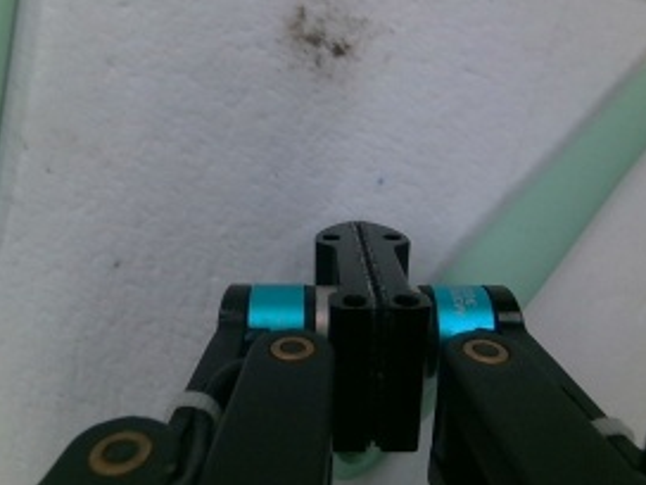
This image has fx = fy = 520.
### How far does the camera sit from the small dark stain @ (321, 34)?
108 millimeters.

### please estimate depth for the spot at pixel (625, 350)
112 millimeters.

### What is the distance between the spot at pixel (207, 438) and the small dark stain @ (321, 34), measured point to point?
83 millimeters.

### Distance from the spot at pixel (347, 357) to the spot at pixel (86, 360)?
69 millimeters.

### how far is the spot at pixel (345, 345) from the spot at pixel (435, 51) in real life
68 millimeters.

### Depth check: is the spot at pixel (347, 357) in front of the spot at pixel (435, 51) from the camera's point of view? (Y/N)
Y.

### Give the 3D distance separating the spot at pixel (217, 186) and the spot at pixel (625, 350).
95 millimeters.

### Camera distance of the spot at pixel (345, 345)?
73 millimeters.

